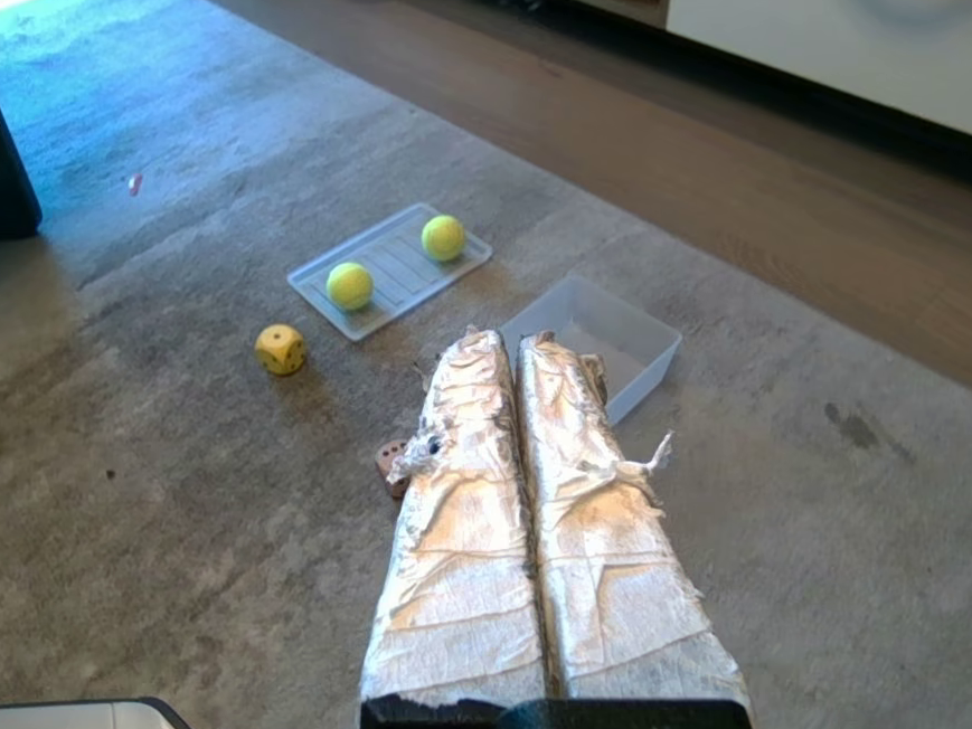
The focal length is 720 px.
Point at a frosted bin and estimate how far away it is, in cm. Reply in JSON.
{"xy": [597, 322], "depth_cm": 97.2}
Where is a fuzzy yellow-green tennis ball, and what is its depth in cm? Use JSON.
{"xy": [349, 281], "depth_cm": 100.6}
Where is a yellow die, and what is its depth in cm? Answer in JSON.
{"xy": [280, 342], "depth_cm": 94.8}
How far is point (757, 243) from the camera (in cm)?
109.6
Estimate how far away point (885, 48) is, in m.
1.076
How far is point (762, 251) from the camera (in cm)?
108.4
